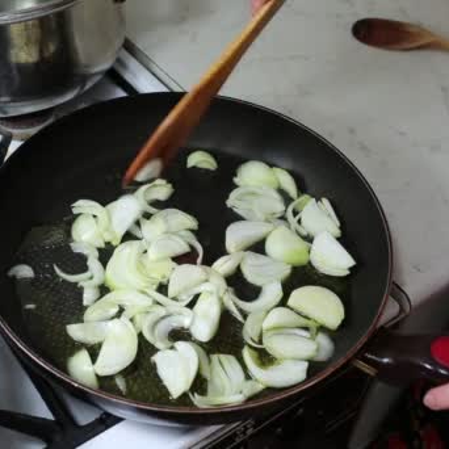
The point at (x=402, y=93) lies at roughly 1045 mm from the camera.
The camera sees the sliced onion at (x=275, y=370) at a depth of 798 mm.
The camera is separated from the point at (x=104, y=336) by 817 mm.
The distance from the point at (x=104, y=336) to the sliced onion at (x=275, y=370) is 133 mm.
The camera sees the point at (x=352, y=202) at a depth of 913 mm.
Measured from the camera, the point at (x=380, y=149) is 980 mm away.
